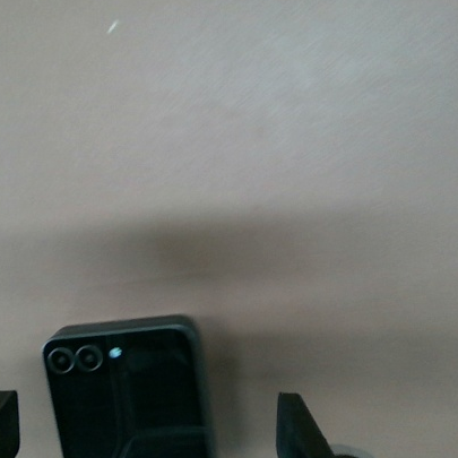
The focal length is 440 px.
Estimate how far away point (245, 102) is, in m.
0.183
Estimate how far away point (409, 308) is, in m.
0.187
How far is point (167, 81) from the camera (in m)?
0.186
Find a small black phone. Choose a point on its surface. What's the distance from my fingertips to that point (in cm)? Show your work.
Where the fingertips would meet: pixel (149, 402), depth ~ 16.4 cm
Small black phone: pixel (126, 379), depth ~ 19.3 cm
Forward = object depth - fingertip depth = 19.3 - 16.4 = 2.9 cm
Right of the fingertips ~ -1.2 cm
Down from the fingertips ~ 0.1 cm
Distance = sqrt(forward**2 + right**2 + down**2) = sqrt(2.9**2 + (-1.2)**2 + 0.1**2) = 3.1 cm
